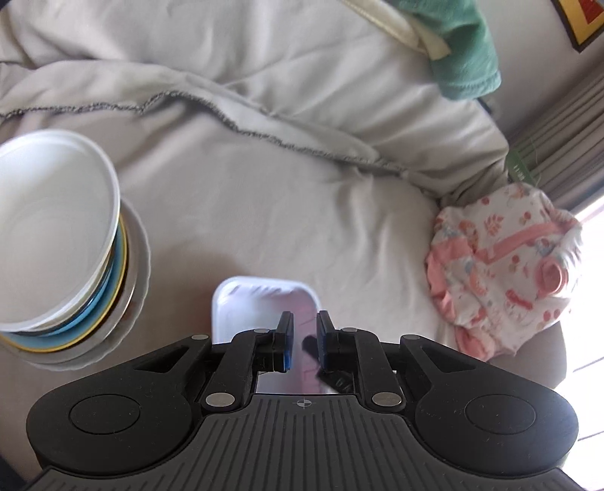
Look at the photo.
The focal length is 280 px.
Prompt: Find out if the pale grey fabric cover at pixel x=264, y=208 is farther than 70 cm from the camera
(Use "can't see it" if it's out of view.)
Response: no

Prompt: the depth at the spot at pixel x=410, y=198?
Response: about 61.8 cm

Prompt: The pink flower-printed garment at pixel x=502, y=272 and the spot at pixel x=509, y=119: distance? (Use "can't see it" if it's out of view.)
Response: about 66.3 cm

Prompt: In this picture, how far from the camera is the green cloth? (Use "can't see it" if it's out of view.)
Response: about 32.5 cm

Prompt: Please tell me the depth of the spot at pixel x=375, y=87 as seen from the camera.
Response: about 46.3 cm

